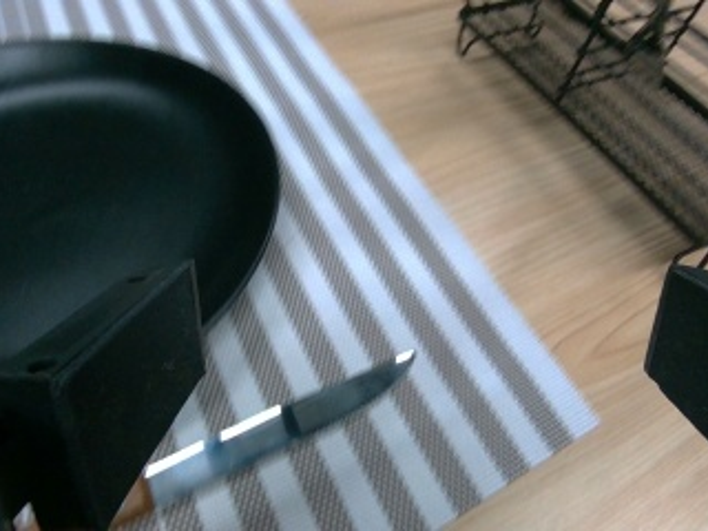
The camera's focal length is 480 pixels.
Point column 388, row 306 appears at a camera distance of 214 mm.
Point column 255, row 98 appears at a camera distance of 285 mm.
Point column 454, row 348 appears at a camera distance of 205 mm.
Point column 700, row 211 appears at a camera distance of 238 mm.
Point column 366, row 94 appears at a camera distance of 293 mm.
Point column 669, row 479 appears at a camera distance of 178 mm.
